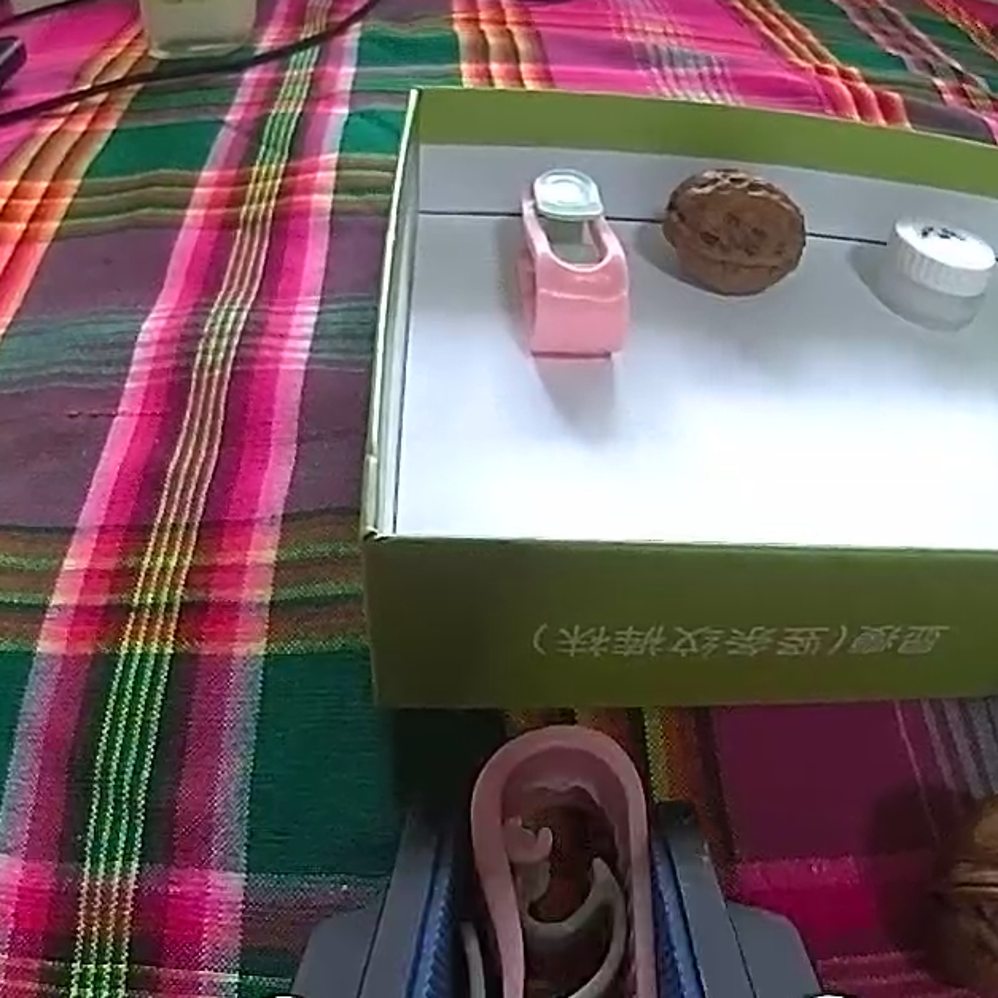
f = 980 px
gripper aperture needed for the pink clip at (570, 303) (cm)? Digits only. 2.0
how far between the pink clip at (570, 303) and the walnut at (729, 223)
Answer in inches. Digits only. 1.8
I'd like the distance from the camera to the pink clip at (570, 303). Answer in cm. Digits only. 18.6
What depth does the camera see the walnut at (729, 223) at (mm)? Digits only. 201
